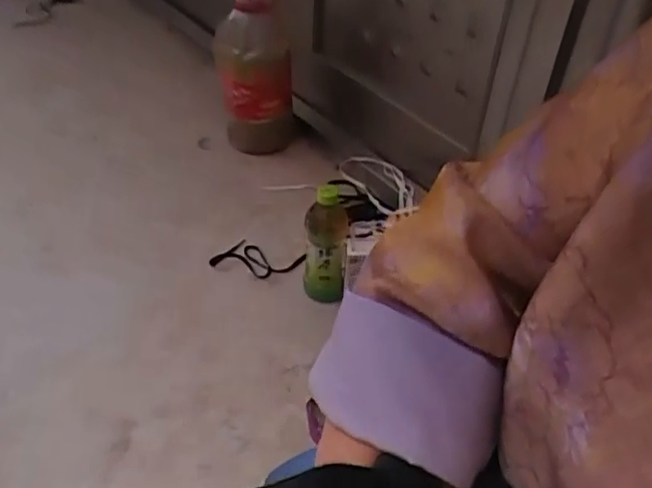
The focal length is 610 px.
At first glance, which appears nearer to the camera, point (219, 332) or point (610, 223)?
point (610, 223)

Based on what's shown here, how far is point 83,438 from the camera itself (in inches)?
33.45

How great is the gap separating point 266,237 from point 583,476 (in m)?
1.017

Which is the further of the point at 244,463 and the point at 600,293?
the point at 244,463

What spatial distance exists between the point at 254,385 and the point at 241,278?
23.7cm

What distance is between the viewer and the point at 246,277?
44.76 inches

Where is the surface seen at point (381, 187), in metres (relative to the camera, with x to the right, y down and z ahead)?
(0.124, -0.128, 1.380)

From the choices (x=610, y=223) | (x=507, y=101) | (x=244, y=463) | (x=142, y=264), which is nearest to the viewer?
(x=610, y=223)

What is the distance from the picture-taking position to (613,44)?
0.612 m

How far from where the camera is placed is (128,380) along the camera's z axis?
3.101 ft

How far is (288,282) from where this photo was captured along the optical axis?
1.148m

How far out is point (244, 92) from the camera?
139.6 cm

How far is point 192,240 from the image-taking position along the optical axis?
1.180 m

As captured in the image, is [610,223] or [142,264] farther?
[142,264]

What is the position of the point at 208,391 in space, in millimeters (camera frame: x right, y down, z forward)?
(-180, 227, 944)

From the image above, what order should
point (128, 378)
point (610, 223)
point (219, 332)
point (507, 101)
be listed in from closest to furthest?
1. point (610, 223)
2. point (507, 101)
3. point (128, 378)
4. point (219, 332)

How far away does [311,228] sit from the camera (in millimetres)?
1000

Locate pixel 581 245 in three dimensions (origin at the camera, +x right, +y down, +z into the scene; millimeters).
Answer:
(96, 0, 232)

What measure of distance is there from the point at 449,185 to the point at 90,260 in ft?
3.442

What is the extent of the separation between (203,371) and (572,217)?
0.813 meters

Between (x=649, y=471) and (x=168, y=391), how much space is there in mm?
815

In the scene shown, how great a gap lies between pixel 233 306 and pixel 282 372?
0.171m

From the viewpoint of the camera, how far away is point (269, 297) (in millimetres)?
1114
